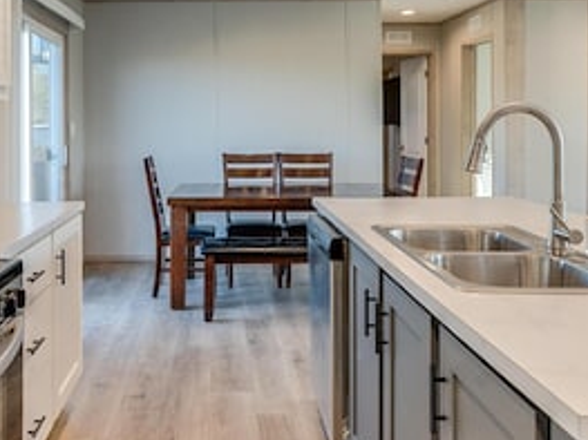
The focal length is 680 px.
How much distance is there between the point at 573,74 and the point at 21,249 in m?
5.35

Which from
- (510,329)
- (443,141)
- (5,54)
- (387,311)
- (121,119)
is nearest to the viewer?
(510,329)

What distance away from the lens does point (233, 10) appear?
578 cm

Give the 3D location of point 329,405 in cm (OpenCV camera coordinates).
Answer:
(11, 64, 258)

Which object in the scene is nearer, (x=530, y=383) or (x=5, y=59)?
(x=530, y=383)

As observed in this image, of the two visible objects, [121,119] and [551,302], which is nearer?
[551,302]

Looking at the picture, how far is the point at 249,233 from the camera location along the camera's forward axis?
15.3 ft

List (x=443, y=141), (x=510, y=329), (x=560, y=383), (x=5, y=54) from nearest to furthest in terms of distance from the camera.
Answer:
(x=560, y=383) < (x=510, y=329) < (x=5, y=54) < (x=443, y=141)

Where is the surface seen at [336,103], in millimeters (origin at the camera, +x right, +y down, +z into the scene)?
(353, -1035, 5997)

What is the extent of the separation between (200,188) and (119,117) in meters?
1.41

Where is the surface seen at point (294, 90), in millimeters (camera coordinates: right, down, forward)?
(-15, -1146, 5922)

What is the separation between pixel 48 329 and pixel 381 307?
3.81 ft

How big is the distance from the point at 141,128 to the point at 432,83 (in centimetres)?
365

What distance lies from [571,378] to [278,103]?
508 centimetres

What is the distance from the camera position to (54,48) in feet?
16.1

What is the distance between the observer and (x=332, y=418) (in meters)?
2.57

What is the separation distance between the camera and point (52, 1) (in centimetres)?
430

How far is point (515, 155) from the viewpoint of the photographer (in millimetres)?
6106

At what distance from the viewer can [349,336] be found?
2.46 meters

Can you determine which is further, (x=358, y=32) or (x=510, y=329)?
(x=358, y=32)

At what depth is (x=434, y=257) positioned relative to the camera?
1.91 m

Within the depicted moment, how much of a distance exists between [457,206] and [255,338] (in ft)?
5.18

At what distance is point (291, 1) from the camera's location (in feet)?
19.1
